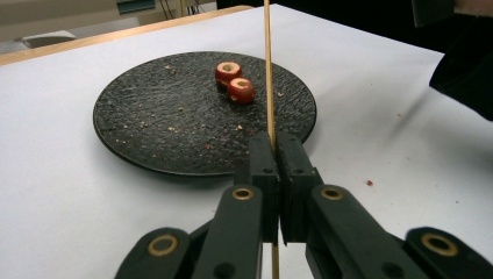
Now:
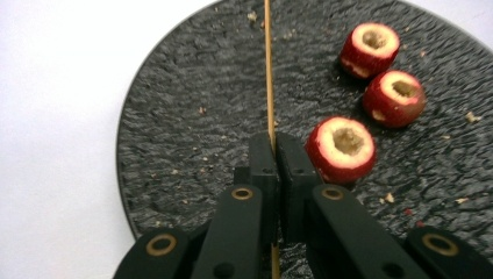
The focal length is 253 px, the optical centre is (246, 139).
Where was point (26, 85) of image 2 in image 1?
[27, 113]
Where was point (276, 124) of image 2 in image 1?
[182, 109]
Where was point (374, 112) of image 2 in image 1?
[232, 96]
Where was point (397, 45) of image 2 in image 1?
[239, 68]
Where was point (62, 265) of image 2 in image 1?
[59, 183]
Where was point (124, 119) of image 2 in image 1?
[97, 108]
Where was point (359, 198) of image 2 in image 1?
[226, 130]
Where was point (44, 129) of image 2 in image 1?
[42, 131]
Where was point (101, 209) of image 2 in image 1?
[82, 159]
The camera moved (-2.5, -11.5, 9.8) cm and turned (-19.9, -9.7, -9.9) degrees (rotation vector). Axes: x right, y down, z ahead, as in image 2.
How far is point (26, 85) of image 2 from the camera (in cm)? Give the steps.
Same point in image 1: (27, 113)
Lens distortion: small
Without the rotation = (27, 113) rotated by (19.9, 9.7, 9.9) degrees = (87, -9)
Shift in y = -9 - 85 = -94 px
Pixels from centre = -9 - 139 = -148 px
Depth = (focal length × move down - pixels from centre × move ahead) / shift = (253 × (-11.5) - (-148) × 9.8) / (-94) = (-2909.5 - (-1450.4)) / (-94) = -1459.1 / (-94) = 15.5 cm
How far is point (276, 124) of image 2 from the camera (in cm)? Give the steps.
Same point in image 1: (182, 109)
Lens distortion: small
Without the rotation = (182, 109) rotated by (19.9, 9.7, 9.9) degrees = (236, 6)
Shift in y = 6 - 124 = -118 px
Pixels from centre = 6 - 139 = -133 px
Depth = (focal length × move down - pixels from centre × move ahead) / shift = (253 × (-11.5) - (-133) × 9.8) / (-118) = (-2909.5 - (-1303.4)) / (-118) = -1606.1 / (-118) = 13.6 cm
